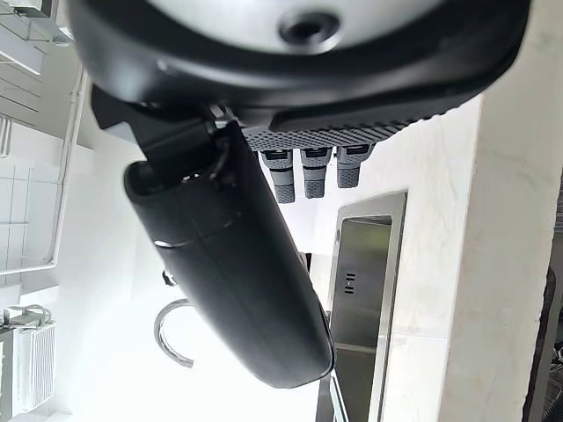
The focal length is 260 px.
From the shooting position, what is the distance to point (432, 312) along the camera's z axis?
0.621 feet

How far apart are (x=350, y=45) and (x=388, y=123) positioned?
28 millimetres

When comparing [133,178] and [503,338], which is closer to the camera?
[133,178]

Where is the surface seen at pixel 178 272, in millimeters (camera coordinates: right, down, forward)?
(-25, 13, 65)

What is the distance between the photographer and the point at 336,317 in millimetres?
546

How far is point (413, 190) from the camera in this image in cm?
24.3

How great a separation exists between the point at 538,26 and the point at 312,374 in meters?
0.24

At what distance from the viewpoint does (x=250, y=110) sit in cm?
5.8

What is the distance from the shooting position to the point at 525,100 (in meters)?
0.16

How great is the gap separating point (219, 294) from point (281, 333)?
0.069 ft

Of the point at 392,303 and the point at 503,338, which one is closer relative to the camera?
the point at 503,338

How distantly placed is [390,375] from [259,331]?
0.772 feet

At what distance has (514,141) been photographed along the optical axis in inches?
6.49

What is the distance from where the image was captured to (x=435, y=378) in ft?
0.58

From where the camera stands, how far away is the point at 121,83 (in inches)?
1.86

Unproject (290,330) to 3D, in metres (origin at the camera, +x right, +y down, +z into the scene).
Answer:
(0.003, 0.031, 0.072)

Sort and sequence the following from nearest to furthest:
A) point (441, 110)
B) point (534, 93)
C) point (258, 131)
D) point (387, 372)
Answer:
point (441, 110), point (258, 131), point (534, 93), point (387, 372)

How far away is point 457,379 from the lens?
16.9cm

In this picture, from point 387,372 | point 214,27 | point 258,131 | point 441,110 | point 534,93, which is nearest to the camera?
point 214,27

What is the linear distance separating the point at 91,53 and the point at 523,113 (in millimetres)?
222

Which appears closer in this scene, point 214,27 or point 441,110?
point 214,27

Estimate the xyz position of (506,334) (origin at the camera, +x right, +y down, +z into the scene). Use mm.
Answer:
(141, 73, 165)

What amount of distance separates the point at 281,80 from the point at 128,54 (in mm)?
25
